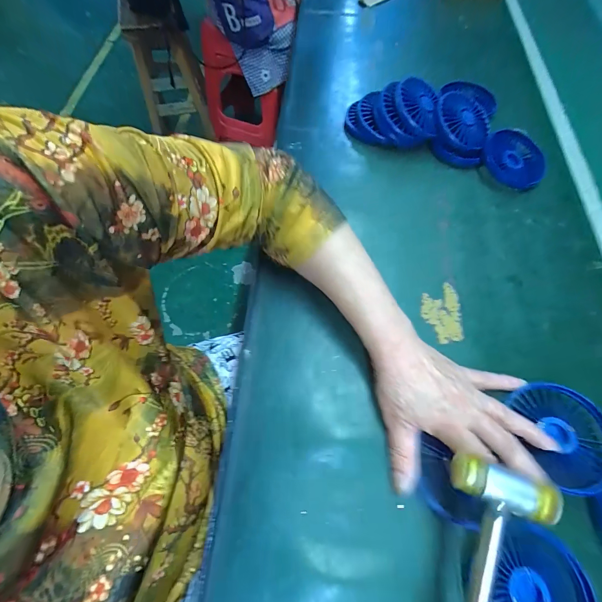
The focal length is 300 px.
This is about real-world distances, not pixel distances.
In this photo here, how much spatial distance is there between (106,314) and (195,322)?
0.914 metres

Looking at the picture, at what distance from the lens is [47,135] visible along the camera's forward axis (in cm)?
15.3

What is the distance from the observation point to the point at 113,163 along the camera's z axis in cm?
17.2

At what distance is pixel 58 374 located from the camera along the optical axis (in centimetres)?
18.0

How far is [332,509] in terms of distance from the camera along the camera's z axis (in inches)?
9.80

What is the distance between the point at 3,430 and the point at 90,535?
0.107 meters

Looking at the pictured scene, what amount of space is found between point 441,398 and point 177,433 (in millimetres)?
222

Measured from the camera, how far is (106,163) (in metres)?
0.169

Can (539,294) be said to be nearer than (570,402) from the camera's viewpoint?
No

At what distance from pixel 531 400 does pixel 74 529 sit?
379mm

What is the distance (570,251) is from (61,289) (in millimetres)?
497

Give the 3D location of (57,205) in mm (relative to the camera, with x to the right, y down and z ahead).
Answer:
(-122, -48, 150)

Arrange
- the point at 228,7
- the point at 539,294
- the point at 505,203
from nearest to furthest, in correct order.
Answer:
the point at 539,294, the point at 505,203, the point at 228,7

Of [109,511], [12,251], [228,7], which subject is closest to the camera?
[12,251]

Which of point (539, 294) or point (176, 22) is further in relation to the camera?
point (176, 22)

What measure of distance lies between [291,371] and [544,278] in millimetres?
308

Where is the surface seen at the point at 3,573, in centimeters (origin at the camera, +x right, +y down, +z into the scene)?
(-15.2, 13.9, 15.2)

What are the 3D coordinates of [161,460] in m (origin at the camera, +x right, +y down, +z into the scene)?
(-0.111, 0.127, 0.237)

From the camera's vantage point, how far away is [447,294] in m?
0.332

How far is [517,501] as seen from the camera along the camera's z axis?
193mm

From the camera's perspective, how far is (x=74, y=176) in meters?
0.158

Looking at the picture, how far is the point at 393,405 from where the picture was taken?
0.827 feet

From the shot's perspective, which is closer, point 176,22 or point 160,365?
point 160,365
